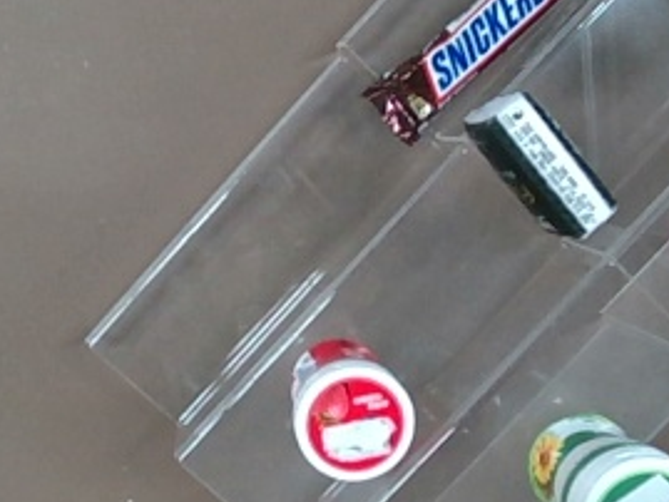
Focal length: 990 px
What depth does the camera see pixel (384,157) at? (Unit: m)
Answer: Roughly 0.604 m
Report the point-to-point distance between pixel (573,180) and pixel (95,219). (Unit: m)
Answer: Roughly 0.296 m
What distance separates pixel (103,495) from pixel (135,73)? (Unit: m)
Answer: Roughly 0.262 m
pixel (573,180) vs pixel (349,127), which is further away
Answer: Pixel (349,127)
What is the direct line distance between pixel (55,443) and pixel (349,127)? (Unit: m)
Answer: Roughly 0.266 m
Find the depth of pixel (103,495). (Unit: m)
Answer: Roughly 0.606 m
